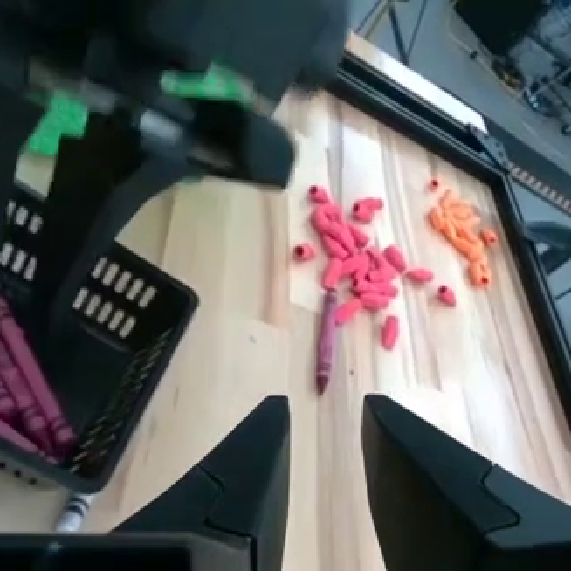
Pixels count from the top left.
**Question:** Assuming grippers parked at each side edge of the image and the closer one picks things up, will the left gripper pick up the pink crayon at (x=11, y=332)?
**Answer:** Yes.

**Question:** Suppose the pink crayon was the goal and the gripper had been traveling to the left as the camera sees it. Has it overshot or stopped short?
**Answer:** Stopped short.

